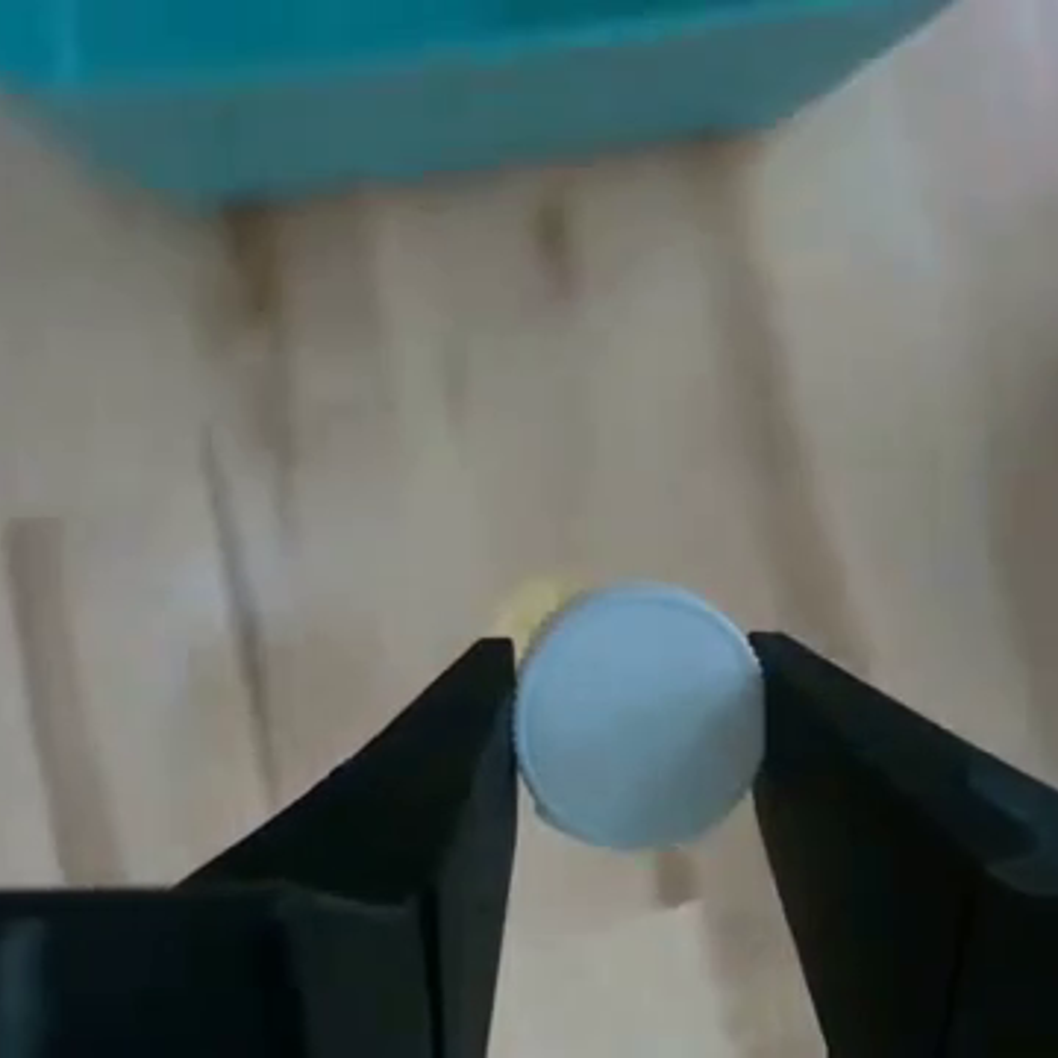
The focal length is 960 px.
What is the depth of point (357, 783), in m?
0.072
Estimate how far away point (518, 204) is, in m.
0.213
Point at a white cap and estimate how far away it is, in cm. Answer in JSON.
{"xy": [639, 715], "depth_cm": 9.5}
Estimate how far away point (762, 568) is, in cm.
21.5
